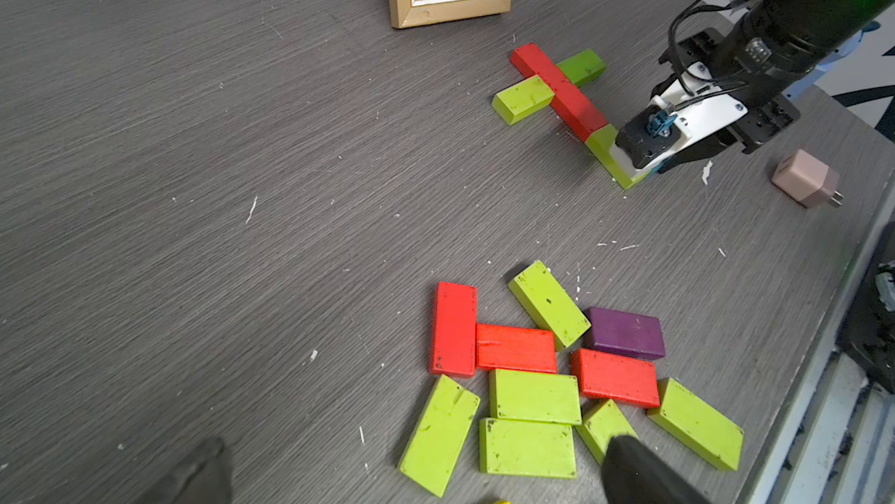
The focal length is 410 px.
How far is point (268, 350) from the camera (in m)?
0.270
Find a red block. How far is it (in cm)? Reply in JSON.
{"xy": [613, 376], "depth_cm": 28.6}
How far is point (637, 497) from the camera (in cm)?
8.4
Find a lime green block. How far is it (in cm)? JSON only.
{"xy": [686, 417], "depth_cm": 28.4}
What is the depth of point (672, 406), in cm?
28.5
